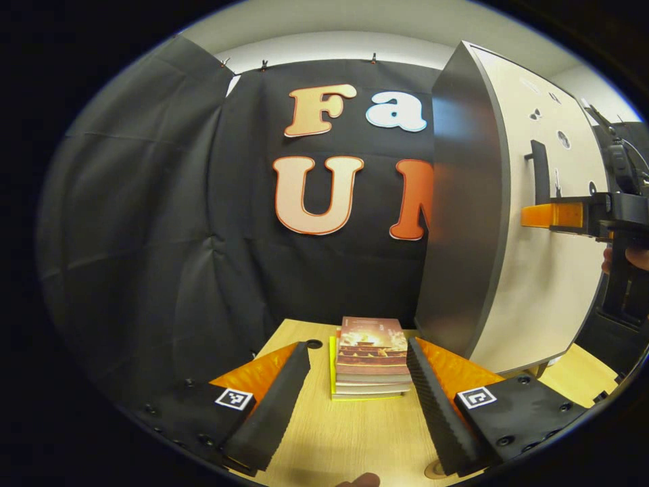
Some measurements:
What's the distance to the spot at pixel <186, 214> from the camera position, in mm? About 614 millimetres
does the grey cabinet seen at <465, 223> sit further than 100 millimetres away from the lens Yes
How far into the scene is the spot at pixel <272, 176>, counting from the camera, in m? About 0.751 metres
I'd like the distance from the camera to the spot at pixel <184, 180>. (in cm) About 59.2 centimetres
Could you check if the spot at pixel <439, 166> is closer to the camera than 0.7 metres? Yes
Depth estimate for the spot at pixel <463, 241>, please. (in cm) About 34.7 centimetres
